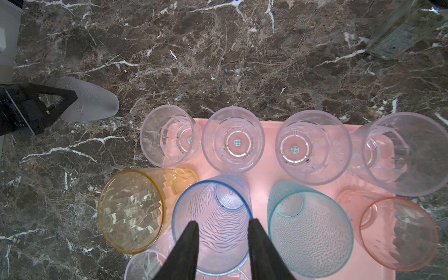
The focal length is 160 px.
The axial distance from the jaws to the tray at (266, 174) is 16cm.
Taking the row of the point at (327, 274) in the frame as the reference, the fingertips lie above it.
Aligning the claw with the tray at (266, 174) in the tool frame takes 8cm to the right and 9cm down.
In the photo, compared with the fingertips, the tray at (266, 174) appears higher.
